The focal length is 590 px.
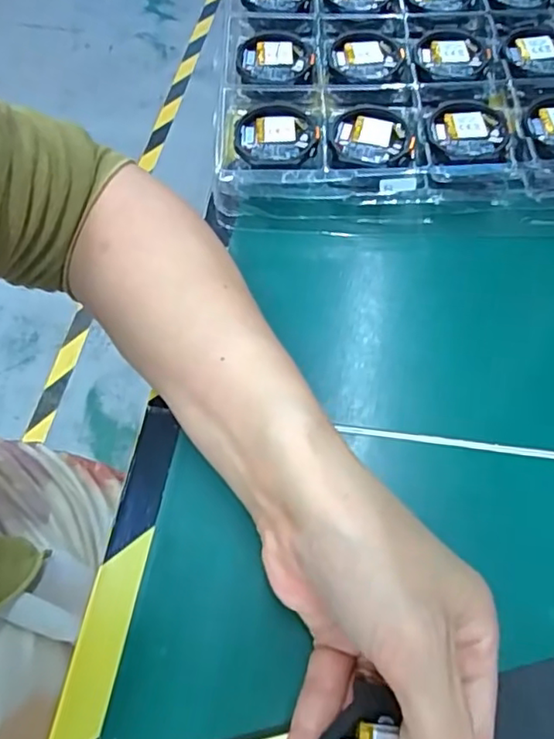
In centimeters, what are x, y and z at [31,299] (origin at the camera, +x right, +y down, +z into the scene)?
(-48.5, -14.9, 122.1)

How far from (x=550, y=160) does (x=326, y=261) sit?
0.142 m

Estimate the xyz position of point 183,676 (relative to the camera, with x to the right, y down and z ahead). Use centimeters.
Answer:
(-3.6, 12.1, 26.2)

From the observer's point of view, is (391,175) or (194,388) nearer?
(194,388)

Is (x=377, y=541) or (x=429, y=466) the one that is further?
(x=429, y=466)

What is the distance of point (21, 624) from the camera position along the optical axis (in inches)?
14.22

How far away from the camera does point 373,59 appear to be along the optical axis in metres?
0.358

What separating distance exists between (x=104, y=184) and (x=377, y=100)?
173 millimetres

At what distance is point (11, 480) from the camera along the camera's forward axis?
443 mm

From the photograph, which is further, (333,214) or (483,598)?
(333,214)

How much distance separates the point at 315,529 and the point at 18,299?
1164 mm

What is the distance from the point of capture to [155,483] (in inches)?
11.29

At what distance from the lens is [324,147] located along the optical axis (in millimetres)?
325

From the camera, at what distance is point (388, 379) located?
0.982 feet

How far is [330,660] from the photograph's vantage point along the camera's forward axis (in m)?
0.228

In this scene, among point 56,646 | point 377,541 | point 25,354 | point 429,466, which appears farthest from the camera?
point 25,354

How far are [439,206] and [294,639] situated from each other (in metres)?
0.223

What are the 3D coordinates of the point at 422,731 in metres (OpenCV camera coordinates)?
(0.044, 0.104, 0.186)

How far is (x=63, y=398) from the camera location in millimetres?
1134

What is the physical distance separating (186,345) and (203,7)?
5.997ft

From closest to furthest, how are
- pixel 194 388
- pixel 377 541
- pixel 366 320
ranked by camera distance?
pixel 377 541 < pixel 194 388 < pixel 366 320

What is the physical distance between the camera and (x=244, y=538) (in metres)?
0.272

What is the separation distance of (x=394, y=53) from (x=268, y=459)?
284mm
